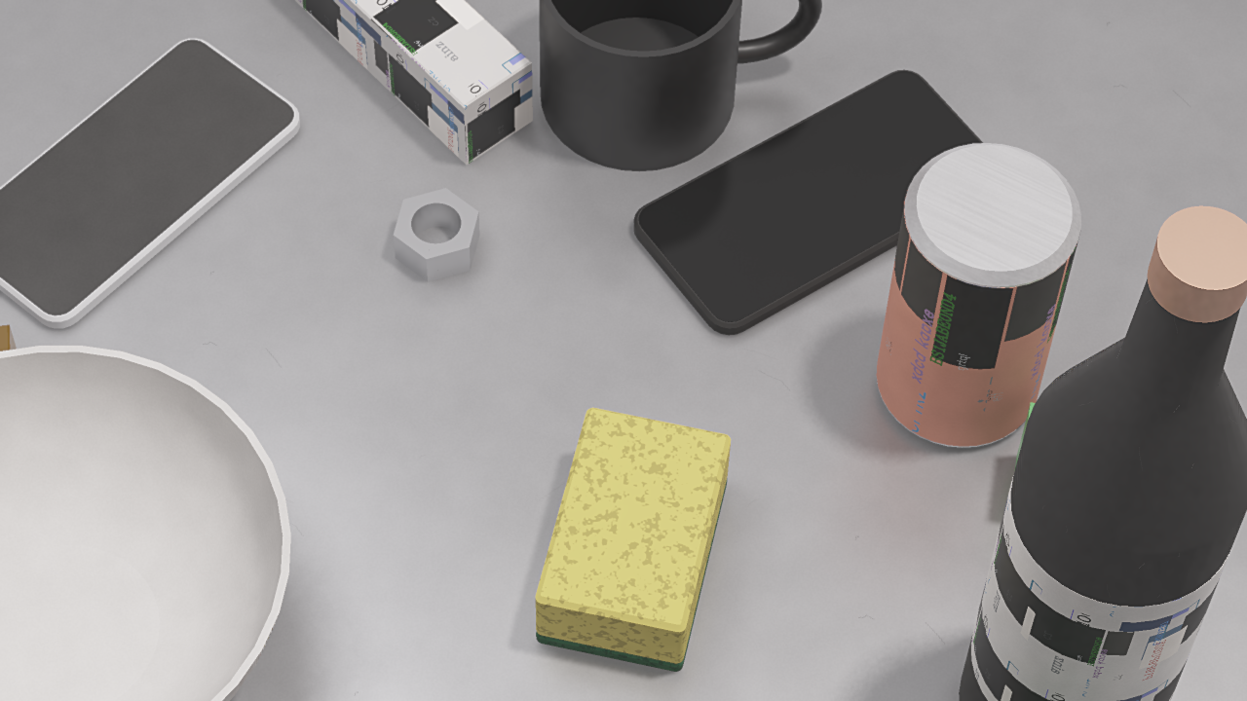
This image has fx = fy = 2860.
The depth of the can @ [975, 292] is 1.052m.
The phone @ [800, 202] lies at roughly 1.202m from the camera.
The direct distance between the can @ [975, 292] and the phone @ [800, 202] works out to 0.165m.
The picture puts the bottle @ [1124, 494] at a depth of 0.899m.
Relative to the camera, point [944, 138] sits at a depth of 1.222m.
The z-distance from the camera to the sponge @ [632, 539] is 1.081m.
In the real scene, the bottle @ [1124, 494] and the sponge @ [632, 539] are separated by 0.240m, point to point.
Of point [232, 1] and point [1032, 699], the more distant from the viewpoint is point [232, 1].
